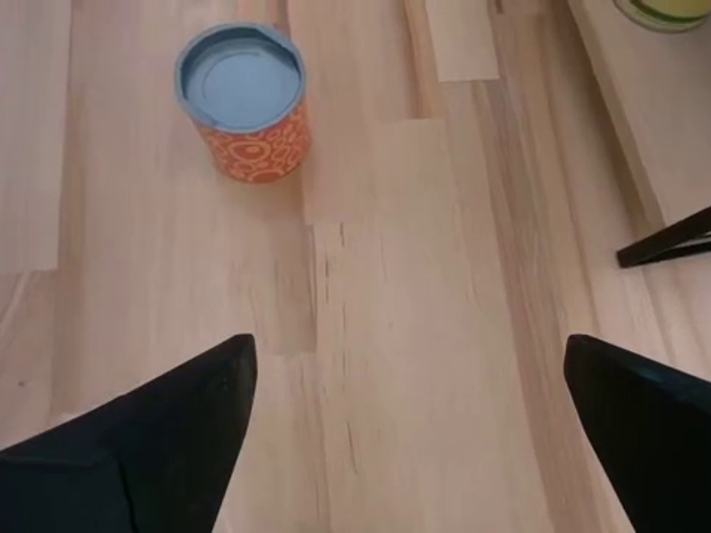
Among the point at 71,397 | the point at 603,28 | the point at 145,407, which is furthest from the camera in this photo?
the point at 603,28

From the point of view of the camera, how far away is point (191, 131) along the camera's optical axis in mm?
296

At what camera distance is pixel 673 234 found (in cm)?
23.4

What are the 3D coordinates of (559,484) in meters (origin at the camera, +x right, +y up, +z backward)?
(0.109, -0.117, -0.250)

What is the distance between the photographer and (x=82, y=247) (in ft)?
0.900

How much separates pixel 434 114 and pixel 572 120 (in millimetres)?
91

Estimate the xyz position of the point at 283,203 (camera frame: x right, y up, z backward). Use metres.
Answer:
(-0.042, 0.037, -0.286)

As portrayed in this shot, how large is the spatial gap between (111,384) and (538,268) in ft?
0.808

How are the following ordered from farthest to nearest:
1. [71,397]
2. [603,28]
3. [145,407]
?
[603,28], [71,397], [145,407]

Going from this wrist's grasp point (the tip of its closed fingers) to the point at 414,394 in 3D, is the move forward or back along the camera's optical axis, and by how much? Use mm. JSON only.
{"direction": "forward", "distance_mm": 151}

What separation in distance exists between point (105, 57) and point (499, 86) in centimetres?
25.4

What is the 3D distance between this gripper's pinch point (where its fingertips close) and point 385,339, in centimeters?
16.0

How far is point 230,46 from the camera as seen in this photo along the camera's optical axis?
253mm

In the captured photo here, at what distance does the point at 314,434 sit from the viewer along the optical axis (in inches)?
9.94

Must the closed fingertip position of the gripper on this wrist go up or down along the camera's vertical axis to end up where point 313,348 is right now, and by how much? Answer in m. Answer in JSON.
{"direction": "down", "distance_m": 0.026}

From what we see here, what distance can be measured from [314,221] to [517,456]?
0.567 ft

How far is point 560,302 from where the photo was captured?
0.276 meters

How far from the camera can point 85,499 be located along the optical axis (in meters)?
0.052

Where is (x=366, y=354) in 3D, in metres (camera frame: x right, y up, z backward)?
(0.007, -0.049, -0.264)

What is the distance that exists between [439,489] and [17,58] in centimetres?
35.9

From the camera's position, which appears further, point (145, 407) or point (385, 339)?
point (385, 339)

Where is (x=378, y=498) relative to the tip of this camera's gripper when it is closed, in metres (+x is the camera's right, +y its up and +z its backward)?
(-0.002, -0.100, -0.137)

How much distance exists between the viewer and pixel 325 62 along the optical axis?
0.313 m

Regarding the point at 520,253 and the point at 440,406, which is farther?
the point at 520,253

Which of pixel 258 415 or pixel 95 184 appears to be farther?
pixel 95 184

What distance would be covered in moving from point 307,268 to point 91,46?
0.202 meters

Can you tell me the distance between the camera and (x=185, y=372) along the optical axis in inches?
3.29
